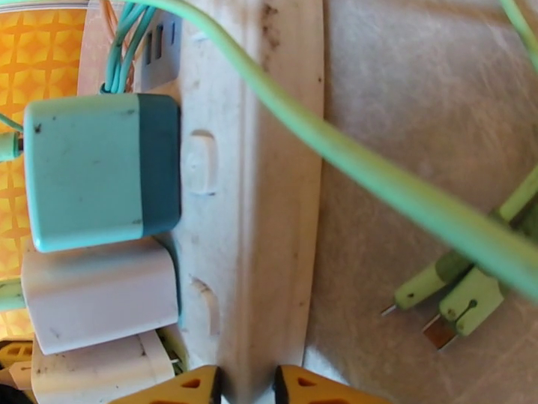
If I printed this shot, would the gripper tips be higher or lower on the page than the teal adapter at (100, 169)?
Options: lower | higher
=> lower
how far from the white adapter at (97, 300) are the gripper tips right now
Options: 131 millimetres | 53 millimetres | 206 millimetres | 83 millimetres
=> 53 millimetres
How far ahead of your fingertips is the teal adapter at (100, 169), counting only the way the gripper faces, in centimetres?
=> 1.3 centimetres
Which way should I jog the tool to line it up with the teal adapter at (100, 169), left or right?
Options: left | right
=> left
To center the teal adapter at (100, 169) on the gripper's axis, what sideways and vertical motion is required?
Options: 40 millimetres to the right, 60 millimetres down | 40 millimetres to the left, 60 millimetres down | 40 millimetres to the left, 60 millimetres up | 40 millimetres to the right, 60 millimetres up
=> 40 millimetres to the left, 60 millimetres up
